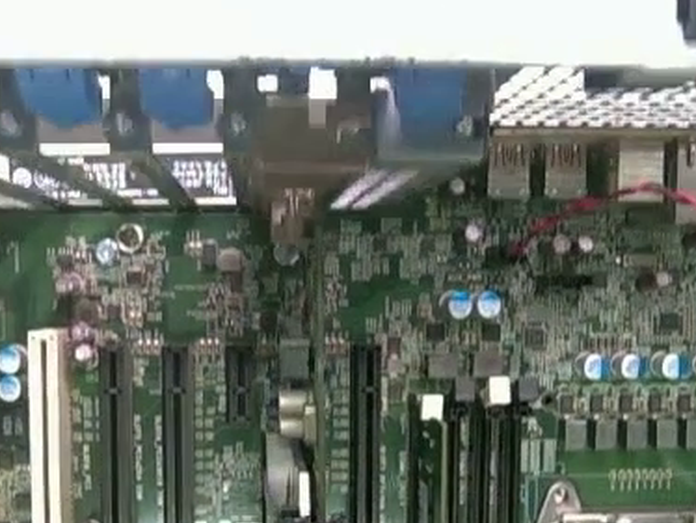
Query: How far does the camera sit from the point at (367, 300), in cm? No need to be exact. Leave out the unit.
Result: 24
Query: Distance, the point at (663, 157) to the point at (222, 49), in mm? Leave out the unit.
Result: 174
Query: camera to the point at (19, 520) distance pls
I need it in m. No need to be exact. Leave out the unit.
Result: 0.23
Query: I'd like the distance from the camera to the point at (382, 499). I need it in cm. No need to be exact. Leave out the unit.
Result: 24
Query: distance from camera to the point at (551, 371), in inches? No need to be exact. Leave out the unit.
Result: 10
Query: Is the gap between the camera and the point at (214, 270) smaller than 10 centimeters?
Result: no
